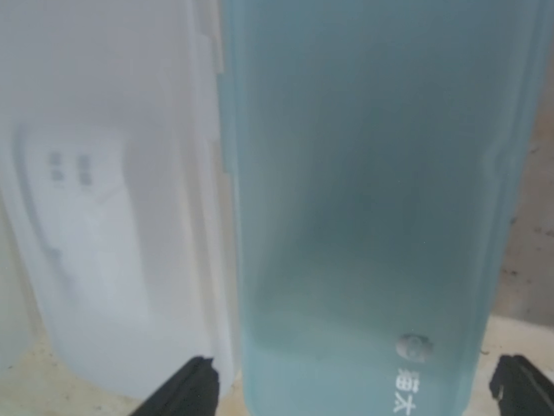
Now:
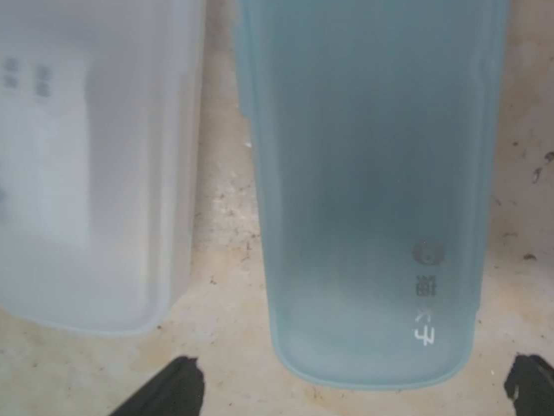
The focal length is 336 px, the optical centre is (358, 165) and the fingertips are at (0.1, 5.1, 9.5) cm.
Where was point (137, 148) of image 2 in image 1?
[180, 221]
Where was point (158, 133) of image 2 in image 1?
[200, 203]
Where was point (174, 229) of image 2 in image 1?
[226, 298]
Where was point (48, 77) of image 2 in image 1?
[89, 166]
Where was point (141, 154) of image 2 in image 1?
[184, 226]
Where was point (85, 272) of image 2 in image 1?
[152, 345]
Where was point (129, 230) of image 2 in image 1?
[185, 302]
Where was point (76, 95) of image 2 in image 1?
[116, 179]
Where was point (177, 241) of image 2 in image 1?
[231, 310]
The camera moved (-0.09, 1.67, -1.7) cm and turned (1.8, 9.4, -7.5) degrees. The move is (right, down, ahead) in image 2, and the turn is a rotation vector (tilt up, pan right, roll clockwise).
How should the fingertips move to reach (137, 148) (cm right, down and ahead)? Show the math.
In image 1: (180, 221)
Lens distortion: small
Corrected for the turn = (180, 221) rotated by (-1.8, -9.4, 7.5) degrees = (93, 208)
Parallax in y = 208 - 148 = 60 px
Pixels from centre = 208 - 165 = 43 px
Depth = (focal length * move down - pixels from centre * move ahead) / parallax = (336 * 1.67 - 43 * (-1.7)) / 60 = (561.12 - (-73.1)) / 60 = 634.22 / 60 = 10.6 cm
Right of the camera = (x - centre x) * depth / focal length = (137 - 358) * 10.6 / 336 = -7.0 cm
Down from the camera = (y - centre y) * depth / focal length = (148 - 165) * 10.6 / 336 = -0.5 cm
Offset = (right, down, depth) - fingertips = (-7.0, -0.5, 10.6) - (0.1, 5.1, 9.5) = (-7.1, -5.6, 1.1) cm
Would closing now pinch that exact spot? no
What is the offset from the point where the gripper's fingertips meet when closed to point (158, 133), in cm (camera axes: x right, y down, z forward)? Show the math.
In image 1: (200, 203)
Lens distortion: small, but non-square pixels can throw off triangulation
Depth by eye: about 11.3 cm
Right of the camera = (x - centre x) * depth / focal length = (158 - 358) * 11.3 / 336 = -6.7 cm
Down from the camera = (y - centre y) * depth / focal length = (133 - 165) * 11.3 / 336 = -1.1 cm
Offset = (right, down, depth) - fingertips = (-6.7, -1.1, 11.3) - (0.1, 5.1, 9.5) = (-6.8, -6.2, 1.8) cm
Would closing now pinch that exact spot? no
